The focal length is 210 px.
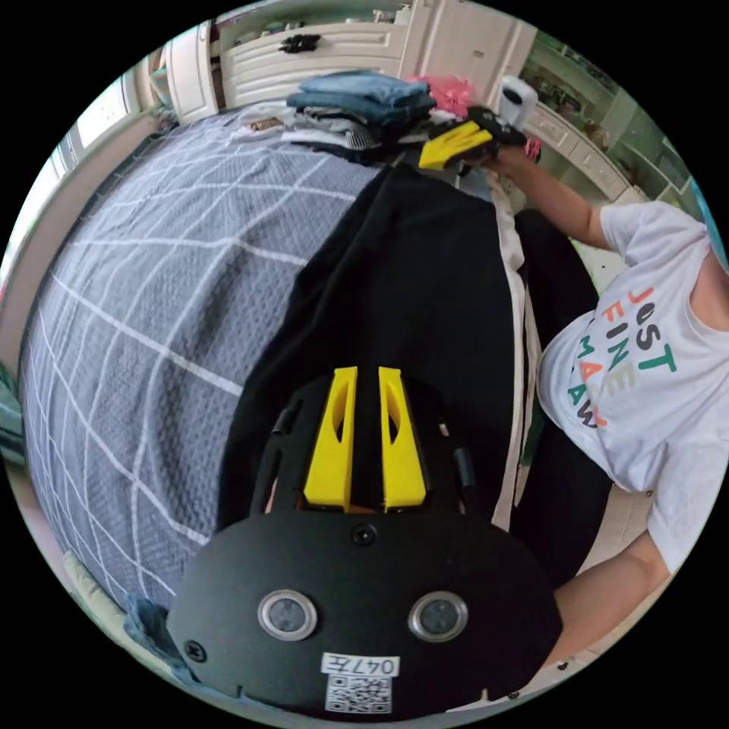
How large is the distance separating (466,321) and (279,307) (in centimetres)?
27.9

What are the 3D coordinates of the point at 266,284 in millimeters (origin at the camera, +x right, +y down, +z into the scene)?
(-154, -133, 294)

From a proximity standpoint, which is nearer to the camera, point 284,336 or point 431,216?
point 284,336

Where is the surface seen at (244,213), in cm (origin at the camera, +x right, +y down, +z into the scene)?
(-25.8, -33.3, 33.4)

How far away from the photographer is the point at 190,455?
21.1 centimetres

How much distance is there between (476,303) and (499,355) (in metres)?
0.10

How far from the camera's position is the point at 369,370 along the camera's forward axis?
259 mm

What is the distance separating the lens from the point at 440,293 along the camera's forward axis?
1.020 ft

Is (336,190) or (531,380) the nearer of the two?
(531,380)

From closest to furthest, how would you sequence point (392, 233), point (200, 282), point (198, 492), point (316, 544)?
1. point (316, 544)
2. point (198, 492)
3. point (200, 282)
4. point (392, 233)

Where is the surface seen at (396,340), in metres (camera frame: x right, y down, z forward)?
(0.040, -0.039, 0.276)

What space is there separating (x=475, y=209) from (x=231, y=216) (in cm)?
58.1

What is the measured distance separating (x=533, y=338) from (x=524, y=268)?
0.17m

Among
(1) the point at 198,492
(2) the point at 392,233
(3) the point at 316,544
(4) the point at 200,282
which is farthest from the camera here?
(2) the point at 392,233

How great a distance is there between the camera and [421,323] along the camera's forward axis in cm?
28.9

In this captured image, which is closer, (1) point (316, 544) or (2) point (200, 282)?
(1) point (316, 544)

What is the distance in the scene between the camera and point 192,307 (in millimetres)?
257

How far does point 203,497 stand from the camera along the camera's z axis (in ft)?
0.65

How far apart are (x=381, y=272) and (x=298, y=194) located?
30.5 cm

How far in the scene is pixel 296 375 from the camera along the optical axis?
0.803 ft

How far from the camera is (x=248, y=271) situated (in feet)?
0.97

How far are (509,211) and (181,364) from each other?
0.92 m

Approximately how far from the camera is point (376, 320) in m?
0.28
